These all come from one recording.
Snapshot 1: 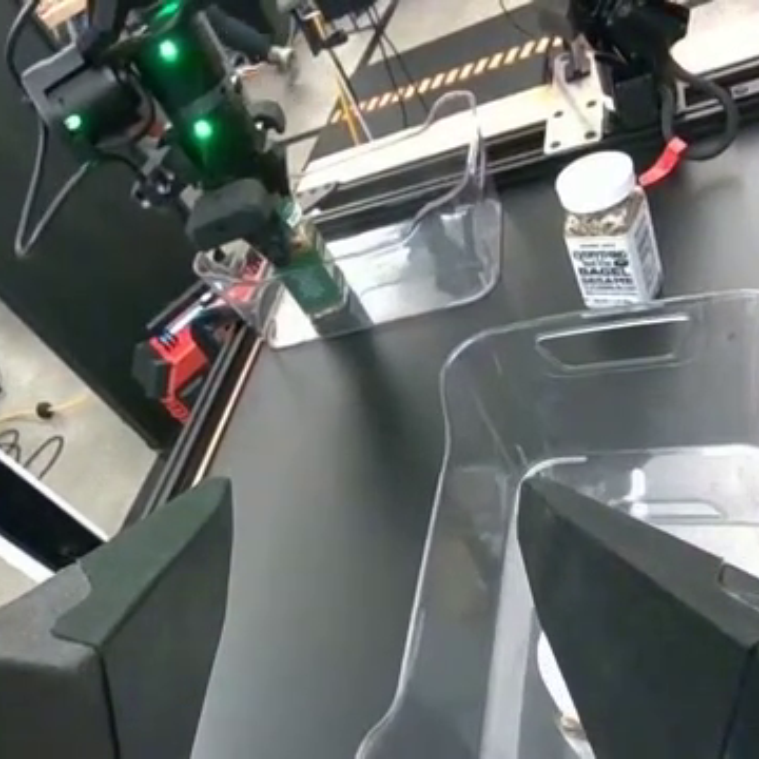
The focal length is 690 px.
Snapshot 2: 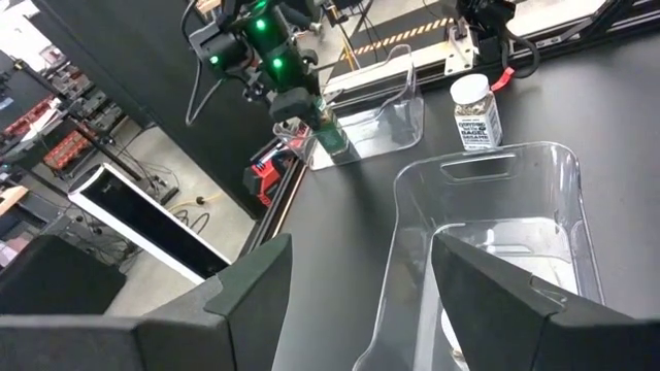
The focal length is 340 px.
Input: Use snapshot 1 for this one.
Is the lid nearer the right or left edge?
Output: Right.
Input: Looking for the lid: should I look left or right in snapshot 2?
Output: Right.
